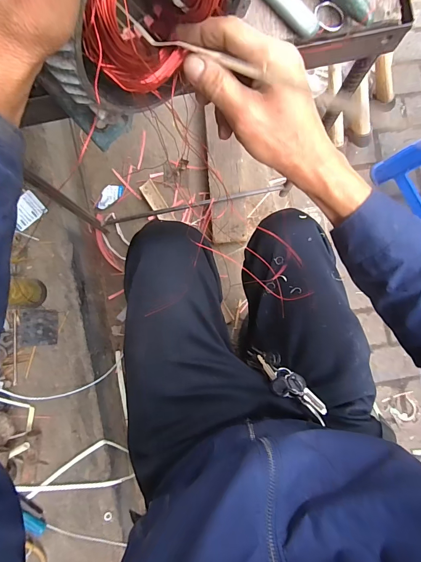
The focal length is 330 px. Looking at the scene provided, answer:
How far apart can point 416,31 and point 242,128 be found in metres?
1.54

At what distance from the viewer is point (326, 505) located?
0.829 feet

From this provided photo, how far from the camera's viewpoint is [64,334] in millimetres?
764

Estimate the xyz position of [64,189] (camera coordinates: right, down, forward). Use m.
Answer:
(-0.357, -0.227, 0.834)

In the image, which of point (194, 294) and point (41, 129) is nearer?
point (194, 294)

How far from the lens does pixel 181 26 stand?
0.834 feet

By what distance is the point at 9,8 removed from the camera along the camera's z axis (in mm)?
157

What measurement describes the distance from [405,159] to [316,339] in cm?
85.6

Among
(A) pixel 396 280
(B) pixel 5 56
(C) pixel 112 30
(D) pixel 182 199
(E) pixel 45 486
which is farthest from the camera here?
(D) pixel 182 199

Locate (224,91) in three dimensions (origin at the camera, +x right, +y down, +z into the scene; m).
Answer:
(0.011, -0.142, 0.246)

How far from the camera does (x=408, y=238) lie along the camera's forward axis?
263mm

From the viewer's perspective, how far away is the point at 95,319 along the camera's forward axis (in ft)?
2.77

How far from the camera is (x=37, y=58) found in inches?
7.06

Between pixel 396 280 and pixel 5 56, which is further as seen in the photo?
pixel 396 280

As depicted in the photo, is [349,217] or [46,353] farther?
[46,353]

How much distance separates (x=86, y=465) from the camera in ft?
2.49

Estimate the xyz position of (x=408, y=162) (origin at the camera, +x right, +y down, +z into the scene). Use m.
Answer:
(0.639, -0.384, 1.029)

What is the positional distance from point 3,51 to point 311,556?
367mm

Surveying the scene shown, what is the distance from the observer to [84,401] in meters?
0.76

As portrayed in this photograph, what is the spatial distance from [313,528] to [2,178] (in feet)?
1.04

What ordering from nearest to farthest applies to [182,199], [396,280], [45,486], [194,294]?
[396,280] < [194,294] < [45,486] < [182,199]

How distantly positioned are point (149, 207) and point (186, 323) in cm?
53.0
